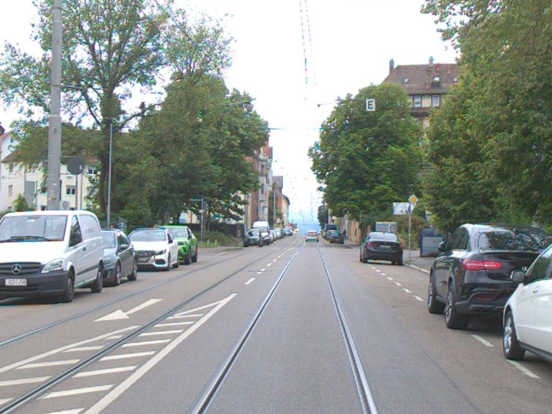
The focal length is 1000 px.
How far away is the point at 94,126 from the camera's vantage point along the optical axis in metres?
67.2

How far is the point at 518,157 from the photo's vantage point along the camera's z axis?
2696 centimetres

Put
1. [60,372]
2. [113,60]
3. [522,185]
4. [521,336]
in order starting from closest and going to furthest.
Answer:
[60,372] < [521,336] < [522,185] < [113,60]

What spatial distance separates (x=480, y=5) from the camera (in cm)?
1780

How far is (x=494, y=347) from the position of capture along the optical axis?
13786 mm

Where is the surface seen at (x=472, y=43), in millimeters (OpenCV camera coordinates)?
(3544, -2808, 18141)

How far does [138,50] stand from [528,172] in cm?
4765

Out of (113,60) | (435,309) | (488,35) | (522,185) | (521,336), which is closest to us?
(521,336)

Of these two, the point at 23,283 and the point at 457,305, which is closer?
the point at 457,305

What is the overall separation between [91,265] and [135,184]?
1825 inches

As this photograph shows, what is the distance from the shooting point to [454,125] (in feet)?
147

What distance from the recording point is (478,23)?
61.0 feet

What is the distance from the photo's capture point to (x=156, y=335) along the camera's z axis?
45.6 ft

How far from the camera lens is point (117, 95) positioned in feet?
224

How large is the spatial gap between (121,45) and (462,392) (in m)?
62.0

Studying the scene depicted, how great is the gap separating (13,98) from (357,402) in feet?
228

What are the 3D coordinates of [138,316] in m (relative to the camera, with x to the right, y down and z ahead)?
(-2.35, 1.78, 17.18)

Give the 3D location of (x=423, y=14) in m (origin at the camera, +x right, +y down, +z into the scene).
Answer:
(2.79, -3.47, 19.00)

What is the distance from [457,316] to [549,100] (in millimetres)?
16275

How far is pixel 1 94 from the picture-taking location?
71296 millimetres

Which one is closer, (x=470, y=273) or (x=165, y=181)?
(x=470, y=273)

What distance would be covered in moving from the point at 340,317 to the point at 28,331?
545cm

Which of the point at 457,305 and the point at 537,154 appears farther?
the point at 537,154
